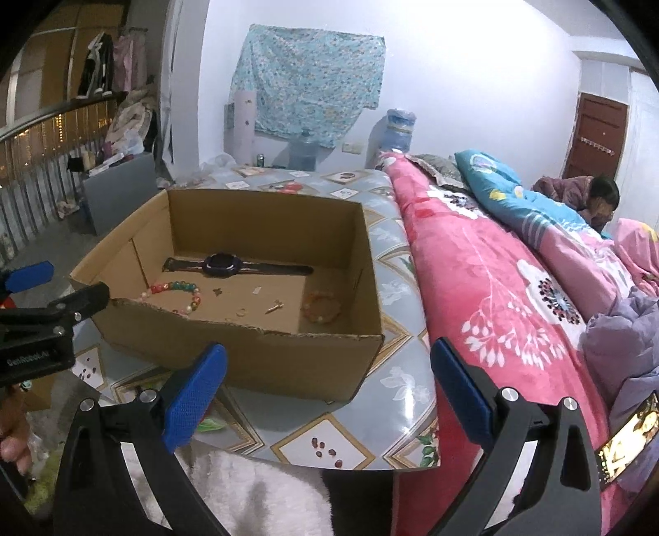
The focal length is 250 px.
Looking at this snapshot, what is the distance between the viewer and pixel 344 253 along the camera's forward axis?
14.84 inches

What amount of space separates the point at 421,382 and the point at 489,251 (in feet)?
1.146

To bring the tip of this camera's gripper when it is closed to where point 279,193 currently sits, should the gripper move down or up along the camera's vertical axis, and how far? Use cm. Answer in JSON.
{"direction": "up", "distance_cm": 14.3}

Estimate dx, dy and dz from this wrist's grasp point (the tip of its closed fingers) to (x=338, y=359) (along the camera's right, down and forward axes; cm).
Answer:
(0.8, 2.6, 4.7)

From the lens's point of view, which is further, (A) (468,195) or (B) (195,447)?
(A) (468,195)

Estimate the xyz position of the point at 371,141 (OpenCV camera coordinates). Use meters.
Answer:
(0.410, -1.203, 2.083)

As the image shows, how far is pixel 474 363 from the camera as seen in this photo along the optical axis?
0.808 feet

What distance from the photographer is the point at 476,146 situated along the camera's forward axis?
6.244ft

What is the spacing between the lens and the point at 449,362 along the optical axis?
87 millimetres

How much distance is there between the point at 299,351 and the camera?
171 mm

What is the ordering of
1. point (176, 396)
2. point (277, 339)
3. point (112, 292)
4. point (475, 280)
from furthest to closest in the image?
point (475, 280) > point (112, 292) > point (277, 339) > point (176, 396)

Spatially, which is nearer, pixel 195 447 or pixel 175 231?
pixel 195 447

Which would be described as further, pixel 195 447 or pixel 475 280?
pixel 475 280

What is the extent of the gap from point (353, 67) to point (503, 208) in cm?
193.0

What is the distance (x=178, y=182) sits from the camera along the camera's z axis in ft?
5.897

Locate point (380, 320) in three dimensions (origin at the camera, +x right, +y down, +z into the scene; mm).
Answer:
(37, 32, 169)

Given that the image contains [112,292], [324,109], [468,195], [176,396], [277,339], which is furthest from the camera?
[324,109]

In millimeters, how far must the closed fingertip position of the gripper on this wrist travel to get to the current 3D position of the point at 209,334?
94

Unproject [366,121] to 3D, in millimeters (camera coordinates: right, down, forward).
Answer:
(360, -1356, 1965)

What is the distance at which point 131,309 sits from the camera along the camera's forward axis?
0.157m

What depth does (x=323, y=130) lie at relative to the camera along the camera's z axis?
2.053 m

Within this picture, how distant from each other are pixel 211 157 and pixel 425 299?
2.146 m

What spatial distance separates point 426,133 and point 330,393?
7.864 ft

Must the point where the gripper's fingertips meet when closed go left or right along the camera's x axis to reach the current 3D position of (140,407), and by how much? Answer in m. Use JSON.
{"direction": "left", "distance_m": 0.057}

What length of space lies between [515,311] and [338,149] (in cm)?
221.8

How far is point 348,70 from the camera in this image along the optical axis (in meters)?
1.677

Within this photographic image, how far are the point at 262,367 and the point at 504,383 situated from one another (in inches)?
10.18
